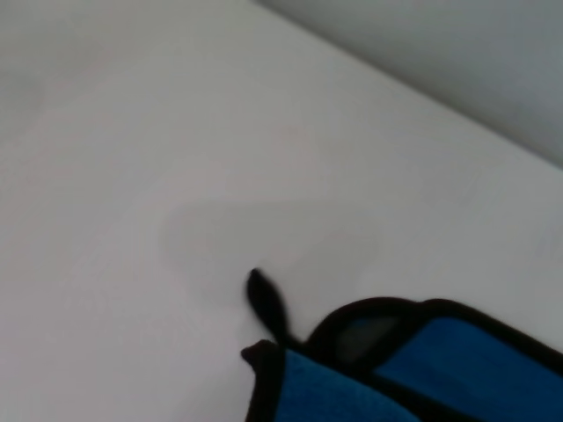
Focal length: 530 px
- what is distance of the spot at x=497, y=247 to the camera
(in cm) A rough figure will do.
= 24
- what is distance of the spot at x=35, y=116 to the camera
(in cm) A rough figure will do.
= 30
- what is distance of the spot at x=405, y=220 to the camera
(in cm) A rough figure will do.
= 25
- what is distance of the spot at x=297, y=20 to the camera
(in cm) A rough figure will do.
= 35
